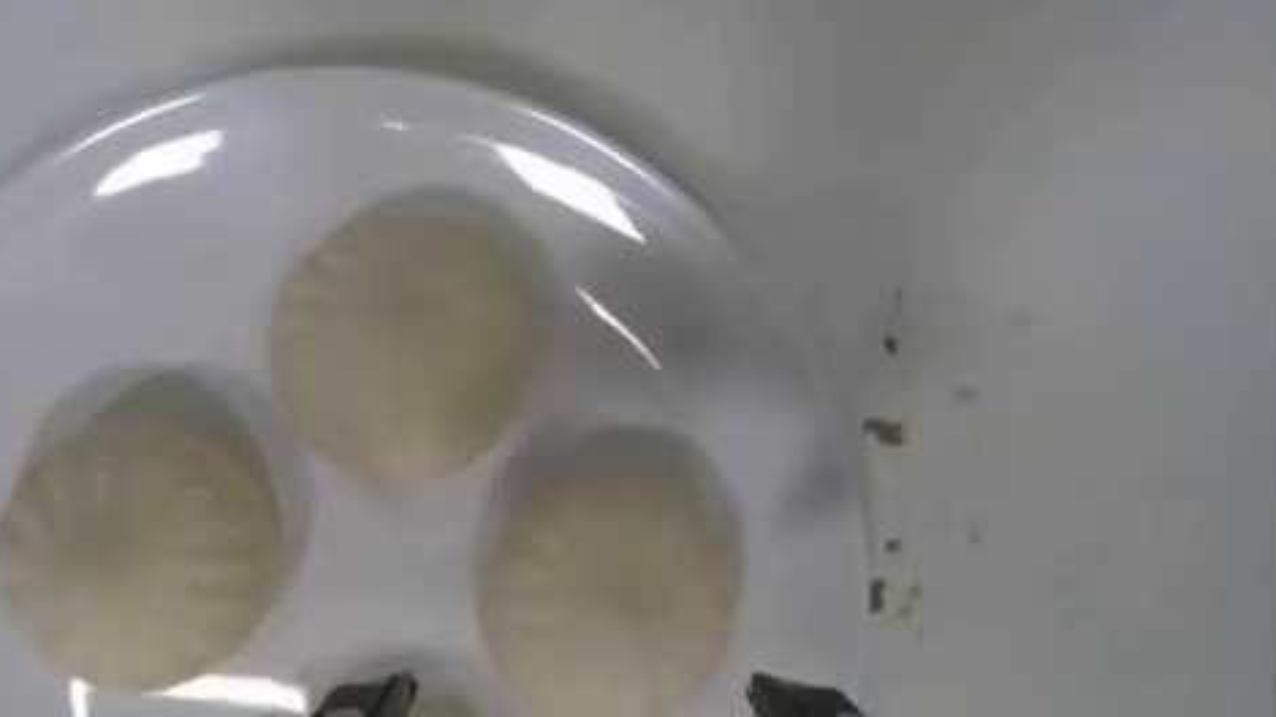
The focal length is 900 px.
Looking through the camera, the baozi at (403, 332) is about 28.3 cm away.
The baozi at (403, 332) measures 8.7 cm across.
